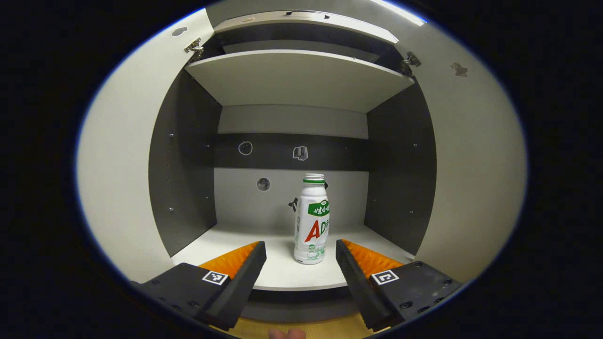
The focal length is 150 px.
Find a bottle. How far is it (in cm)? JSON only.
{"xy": [311, 221], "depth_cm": 24.5}
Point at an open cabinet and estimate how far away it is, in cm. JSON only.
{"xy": [188, 156], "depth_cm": 27.0}
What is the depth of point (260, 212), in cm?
43.1
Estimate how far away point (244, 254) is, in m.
0.110
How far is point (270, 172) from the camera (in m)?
0.433
